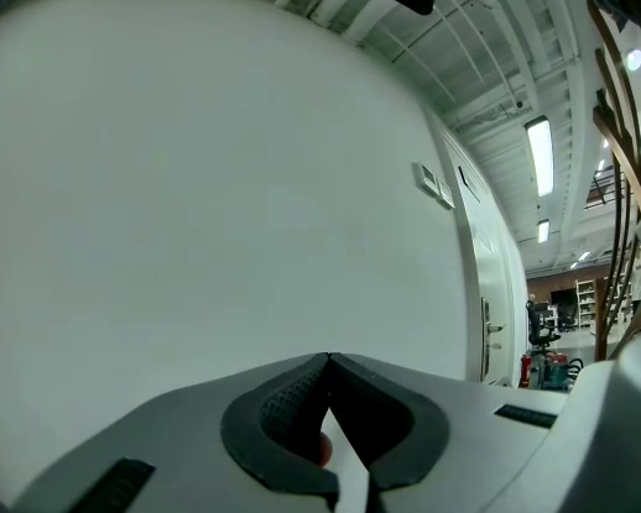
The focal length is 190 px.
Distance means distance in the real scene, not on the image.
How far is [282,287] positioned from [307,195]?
13.3 centimetres

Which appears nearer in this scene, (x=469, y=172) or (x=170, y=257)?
(x=170, y=257)

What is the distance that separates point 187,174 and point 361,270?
26.3 cm

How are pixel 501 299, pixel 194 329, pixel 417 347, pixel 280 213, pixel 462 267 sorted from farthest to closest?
pixel 501 299 > pixel 462 267 > pixel 417 347 > pixel 280 213 > pixel 194 329

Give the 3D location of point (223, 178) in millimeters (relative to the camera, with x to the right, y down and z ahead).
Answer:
(-116, -93, 202)

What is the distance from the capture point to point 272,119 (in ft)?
0.856

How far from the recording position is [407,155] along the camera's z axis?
0.481 meters

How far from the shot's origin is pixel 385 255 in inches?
12.48

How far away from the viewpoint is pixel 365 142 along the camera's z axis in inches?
14.78

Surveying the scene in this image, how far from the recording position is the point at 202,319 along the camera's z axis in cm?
15.9

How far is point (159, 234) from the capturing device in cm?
15.7

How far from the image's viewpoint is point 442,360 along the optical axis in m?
0.358

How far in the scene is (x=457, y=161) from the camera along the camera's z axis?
892mm

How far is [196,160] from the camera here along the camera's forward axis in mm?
189

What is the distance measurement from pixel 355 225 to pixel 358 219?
1.5 cm

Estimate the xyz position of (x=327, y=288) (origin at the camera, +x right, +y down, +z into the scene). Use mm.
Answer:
(9, 42, 239)

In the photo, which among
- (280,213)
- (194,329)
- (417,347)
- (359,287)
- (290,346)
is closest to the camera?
(194,329)

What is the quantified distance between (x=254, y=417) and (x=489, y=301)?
106.7cm

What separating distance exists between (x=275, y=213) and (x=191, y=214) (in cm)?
9.6

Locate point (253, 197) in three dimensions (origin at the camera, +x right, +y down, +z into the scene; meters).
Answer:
(-0.082, -0.072, 0.216)

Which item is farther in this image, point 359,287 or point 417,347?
point 417,347

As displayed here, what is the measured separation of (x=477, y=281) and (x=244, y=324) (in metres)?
0.732

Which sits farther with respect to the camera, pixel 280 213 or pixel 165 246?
pixel 280 213
